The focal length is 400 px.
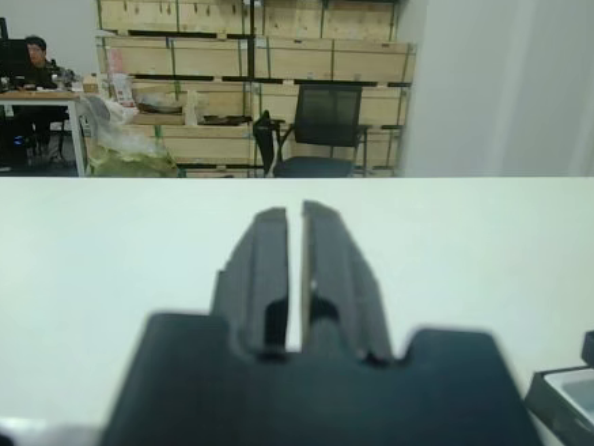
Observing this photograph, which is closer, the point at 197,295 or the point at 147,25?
the point at 197,295

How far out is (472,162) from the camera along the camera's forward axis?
2.613 metres

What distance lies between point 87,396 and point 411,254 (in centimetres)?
30.6

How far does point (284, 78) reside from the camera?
238.5cm

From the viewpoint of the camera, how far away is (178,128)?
7.363 feet

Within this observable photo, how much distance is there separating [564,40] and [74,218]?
2.899 m

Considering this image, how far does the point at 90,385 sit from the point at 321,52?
94.95 inches

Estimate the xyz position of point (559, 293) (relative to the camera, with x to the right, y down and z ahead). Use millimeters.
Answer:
(224, 60, 339)

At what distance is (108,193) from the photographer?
0.582 m

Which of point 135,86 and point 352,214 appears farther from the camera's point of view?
point 135,86

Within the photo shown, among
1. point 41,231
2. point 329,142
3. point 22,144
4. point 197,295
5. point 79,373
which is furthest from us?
point 22,144

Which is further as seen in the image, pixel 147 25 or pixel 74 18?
pixel 74 18

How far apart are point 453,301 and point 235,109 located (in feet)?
7.419

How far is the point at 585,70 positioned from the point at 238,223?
2878 mm

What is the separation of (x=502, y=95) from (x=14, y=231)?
2704 mm

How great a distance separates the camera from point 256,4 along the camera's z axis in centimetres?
247.2

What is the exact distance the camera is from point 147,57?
2.391m

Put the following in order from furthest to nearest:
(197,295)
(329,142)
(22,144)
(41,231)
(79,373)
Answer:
1. (22,144)
2. (329,142)
3. (41,231)
4. (197,295)
5. (79,373)

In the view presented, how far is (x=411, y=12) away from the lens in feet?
8.194

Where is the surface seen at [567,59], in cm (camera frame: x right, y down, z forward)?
(163.3, -98.9, 246.2)

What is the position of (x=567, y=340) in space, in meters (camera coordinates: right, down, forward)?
(0.188, 0.082, 0.272)

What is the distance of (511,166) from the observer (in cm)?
265.1

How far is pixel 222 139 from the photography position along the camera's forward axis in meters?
2.284
